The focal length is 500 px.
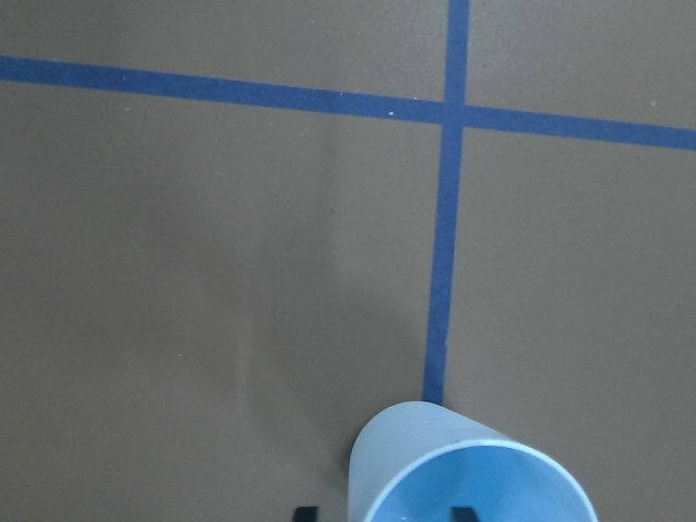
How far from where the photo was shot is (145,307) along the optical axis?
215 mm

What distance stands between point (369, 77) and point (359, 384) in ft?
0.450

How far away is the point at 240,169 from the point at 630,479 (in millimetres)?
235

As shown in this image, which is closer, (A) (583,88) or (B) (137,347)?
(B) (137,347)

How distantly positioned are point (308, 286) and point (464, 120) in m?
0.104

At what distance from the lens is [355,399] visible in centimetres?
22.6

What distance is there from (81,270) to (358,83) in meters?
0.144

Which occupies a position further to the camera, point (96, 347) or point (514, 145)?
point (514, 145)

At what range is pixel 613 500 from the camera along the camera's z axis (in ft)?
0.795

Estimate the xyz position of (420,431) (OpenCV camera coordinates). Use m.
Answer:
(0.027, 0.063, 0.190)

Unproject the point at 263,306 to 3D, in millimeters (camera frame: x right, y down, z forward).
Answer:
(-37, 19, 221)

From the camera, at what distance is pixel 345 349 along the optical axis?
0.740 ft

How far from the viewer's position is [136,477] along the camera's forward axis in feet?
0.708

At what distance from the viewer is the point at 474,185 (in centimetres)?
23.1

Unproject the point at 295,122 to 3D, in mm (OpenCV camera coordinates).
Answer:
(-23, -62, 221)

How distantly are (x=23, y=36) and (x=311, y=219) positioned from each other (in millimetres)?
141

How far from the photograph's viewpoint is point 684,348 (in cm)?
24.5

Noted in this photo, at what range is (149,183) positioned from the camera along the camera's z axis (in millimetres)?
215

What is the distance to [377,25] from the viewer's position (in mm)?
225

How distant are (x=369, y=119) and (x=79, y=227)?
0.132 meters
